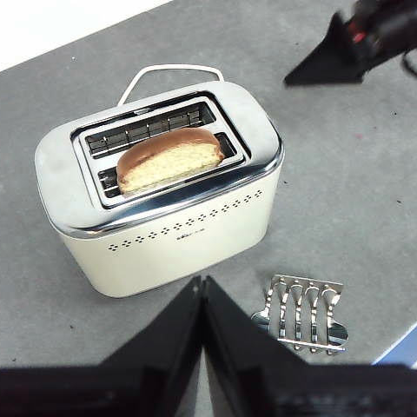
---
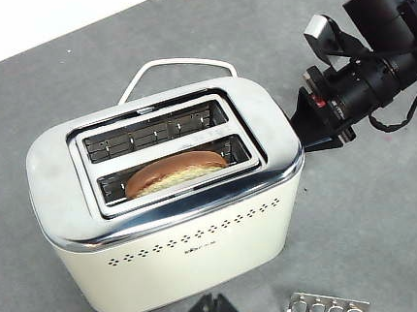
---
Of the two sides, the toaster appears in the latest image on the left.
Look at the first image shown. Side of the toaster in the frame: left.
